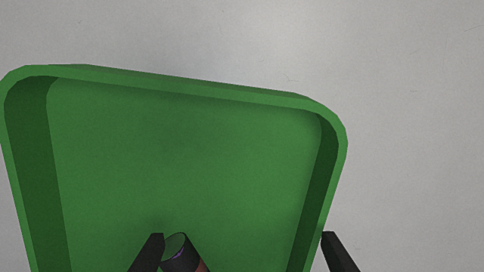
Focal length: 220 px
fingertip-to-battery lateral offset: Left 0.042 m.
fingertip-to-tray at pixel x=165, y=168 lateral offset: Left 0.054 m.
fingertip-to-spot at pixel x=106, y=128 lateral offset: Left 0.089 m.
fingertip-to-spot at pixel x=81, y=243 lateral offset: Left 0.128 m.
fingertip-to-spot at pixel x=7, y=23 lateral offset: Left 0.134 m.
